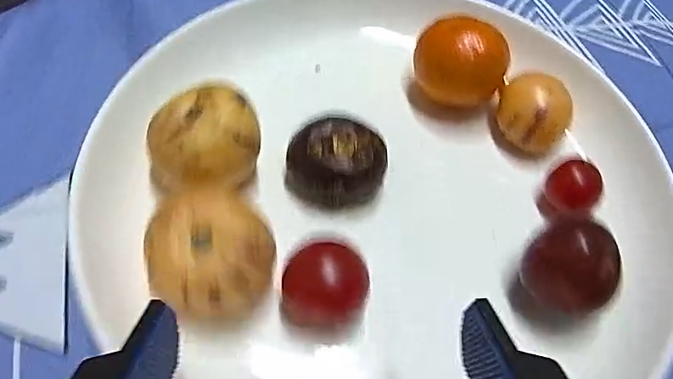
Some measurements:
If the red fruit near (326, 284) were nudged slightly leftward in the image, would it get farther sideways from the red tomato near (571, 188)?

yes

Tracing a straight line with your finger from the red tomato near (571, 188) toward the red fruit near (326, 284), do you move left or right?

left

